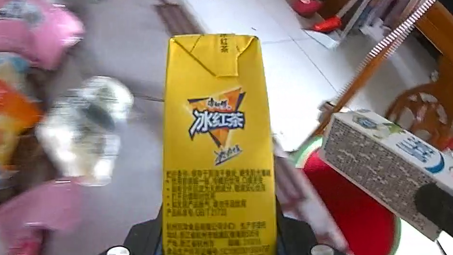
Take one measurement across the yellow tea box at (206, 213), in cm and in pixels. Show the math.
Real size ≈ 3.6 cm
Endpoints: (162, 213), (276, 213)
Size in pixels = 276 - 162 = 114 px
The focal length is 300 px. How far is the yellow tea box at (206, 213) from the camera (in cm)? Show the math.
Depth = focal length × real size / size in pixels = 300 × 3.6 / 114 = 9.5 cm
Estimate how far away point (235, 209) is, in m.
0.09
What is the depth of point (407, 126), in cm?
59.5
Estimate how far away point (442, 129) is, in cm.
53.0
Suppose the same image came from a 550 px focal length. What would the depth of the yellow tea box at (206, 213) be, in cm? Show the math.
Depth = focal length × real size / size in pixels = 550 × 3.6 / 114 = 17.4 cm
